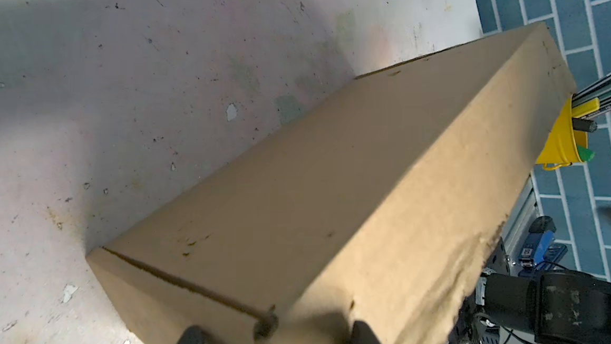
Operator: How far does the brown cardboard paper box at (345, 226) sit from the gripper fingertips?
Robot: 0.035 metres, roughly.
